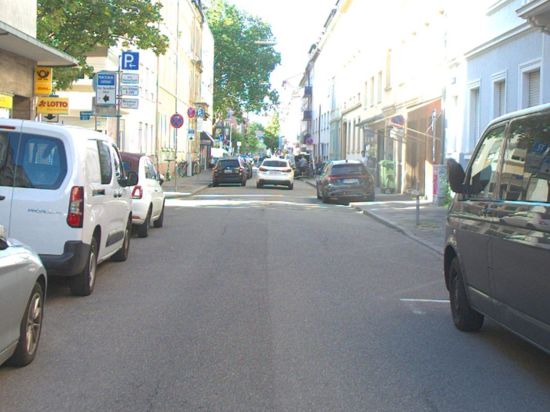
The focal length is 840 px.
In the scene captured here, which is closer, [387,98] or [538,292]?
[538,292]

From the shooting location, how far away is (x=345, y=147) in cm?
6102

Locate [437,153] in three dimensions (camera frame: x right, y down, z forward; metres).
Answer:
(5.78, -1.80, 29.72)

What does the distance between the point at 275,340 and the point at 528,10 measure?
37.1 feet

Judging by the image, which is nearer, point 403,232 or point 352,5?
point 403,232

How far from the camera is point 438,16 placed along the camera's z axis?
93.2ft

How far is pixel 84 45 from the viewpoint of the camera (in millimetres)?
30790

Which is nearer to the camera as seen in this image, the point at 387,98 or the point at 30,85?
the point at 30,85

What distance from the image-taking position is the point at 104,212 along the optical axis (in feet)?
30.6

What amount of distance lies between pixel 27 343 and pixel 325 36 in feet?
236

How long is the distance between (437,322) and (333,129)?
59.4 meters

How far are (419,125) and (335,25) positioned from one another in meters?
39.3

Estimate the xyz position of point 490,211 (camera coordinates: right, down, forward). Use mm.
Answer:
(1747, 45, 6786)

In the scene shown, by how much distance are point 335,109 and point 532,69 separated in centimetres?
4708

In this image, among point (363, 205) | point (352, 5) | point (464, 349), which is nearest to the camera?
point (464, 349)

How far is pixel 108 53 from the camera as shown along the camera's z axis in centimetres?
3330

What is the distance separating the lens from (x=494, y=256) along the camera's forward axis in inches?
261

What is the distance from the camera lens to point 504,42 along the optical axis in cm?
2041

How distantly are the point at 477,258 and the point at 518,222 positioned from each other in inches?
49.4

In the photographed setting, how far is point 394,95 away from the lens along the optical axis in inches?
1457

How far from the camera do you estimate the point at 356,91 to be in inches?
2084

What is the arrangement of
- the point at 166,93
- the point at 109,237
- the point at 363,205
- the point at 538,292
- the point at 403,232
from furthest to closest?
the point at 166,93, the point at 363,205, the point at 403,232, the point at 109,237, the point at 538,292

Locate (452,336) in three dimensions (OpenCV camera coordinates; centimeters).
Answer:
(158, 111, 752)
